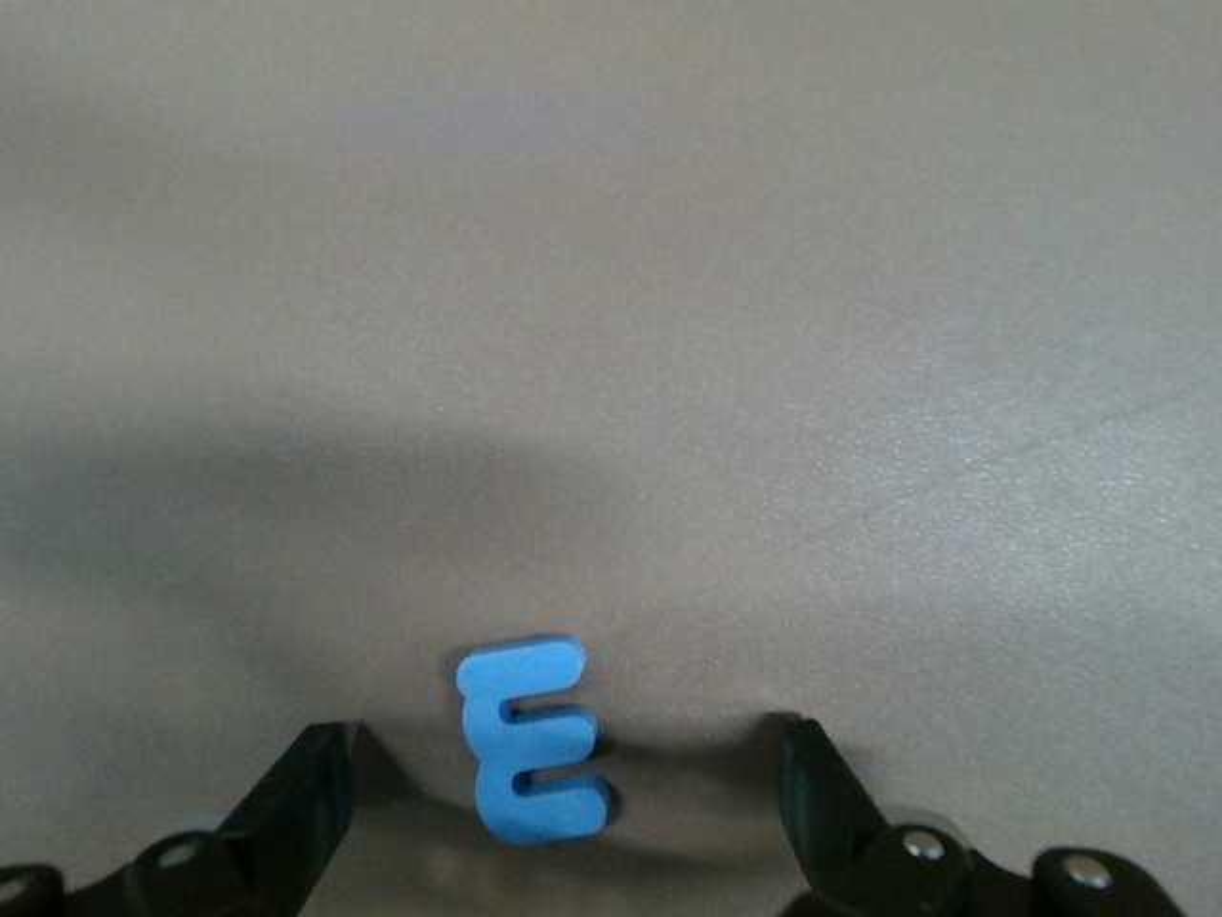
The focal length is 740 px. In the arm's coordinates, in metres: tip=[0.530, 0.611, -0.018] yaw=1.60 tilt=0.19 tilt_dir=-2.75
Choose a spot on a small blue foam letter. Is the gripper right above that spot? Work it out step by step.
Small blue foam letter: pixel (524, 810)
Where the gripper would land: (567, 730)
Offset right in the image ~ -0.005 m
Offset up in the image ~ -0.009 m
Image right, in the arm's axes = (cos(yaw), sin(yaw)) = (cos(1.60), sin(1.60)) = (-0.029, 1.000)
Image up, in the arm's axes = (-sin(yaw), cos(yaw)) = (-1.000, -0.029)
Move = offset right * image right + offset up * image up = -0.005 * (-0.029, 1.000) + (-0.009) * (-1.000, -0.029) = (0.009, -0.005) m
Target = tip + move = (0.530, 0.611) + (0.009, -0.005) = (0.539, 0.606) m
Distance to move = sqrt(0.009**2 + (-0.005)**2) = 0.010 m
Lined up (within 0.02 m)? 0.010 < 0.02, so yes
